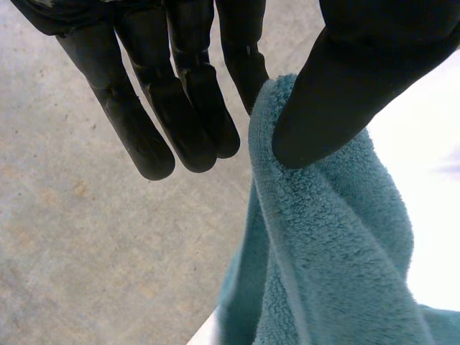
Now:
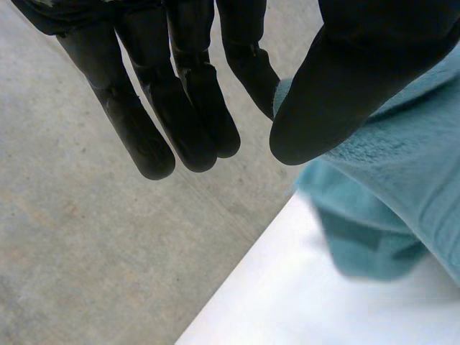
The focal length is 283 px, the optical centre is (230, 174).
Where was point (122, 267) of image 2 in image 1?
[135, 254]
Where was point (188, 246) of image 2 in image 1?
[206, 232]
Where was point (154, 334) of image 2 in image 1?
[169, 327]
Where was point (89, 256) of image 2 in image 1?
[100, 241]
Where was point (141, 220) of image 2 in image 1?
[155, 203]
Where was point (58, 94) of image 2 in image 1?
[67, 66]
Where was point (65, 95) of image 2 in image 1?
[73, 68]
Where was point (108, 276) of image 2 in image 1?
[119, 263]
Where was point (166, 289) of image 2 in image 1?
[182, 279]
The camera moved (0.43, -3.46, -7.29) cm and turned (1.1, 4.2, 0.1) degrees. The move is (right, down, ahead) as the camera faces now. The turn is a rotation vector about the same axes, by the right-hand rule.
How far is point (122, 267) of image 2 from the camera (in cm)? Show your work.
Same point in image 1: (135, 254)
Lens distortion: small
With the camera's turn undone = (135, 254) rotated by (-1.1, -4.2, -0.1) degrees = (111, 262)
Parallax in x = 111 − 122 = -11 px
Pixels from centre = 111 − 230 = -119 px
Depth = (focal length × move right − pixels from centre × move ahead) ÷ parallax = (283 × 0.43 − (-119) × (-7.29)) ÷ (-11) = (121.69 − 867.51) ÷ (-11) = -745.82 ÷ (-11) = 67.8 cm
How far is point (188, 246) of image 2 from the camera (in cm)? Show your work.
Same point in image 1: (206, 232)
Lens distortion: small
With the camera's turn undone = (206, 232) rotated by (-1.1, -4.2, -0.1) degrees = (185, 238)
Parallax in y = 238 − 246 = -8 px, too small to triangulate
Depth ≈ 73.7 cm
